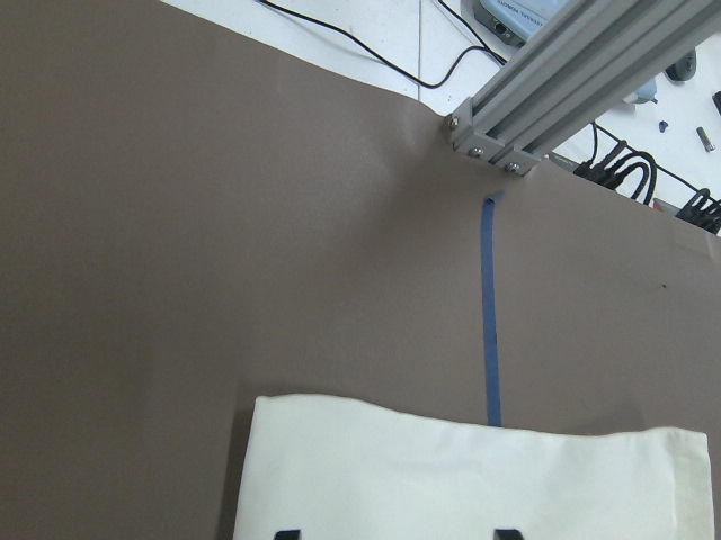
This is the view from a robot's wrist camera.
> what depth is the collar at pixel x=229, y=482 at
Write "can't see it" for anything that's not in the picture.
can't see it
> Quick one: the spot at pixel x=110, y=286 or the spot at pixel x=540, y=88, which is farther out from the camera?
The spot at pixel x=540, y=88, I'd say.
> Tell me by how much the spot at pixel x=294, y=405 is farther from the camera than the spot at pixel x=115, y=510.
The gap is 4.8 cm.
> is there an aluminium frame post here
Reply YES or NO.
YES
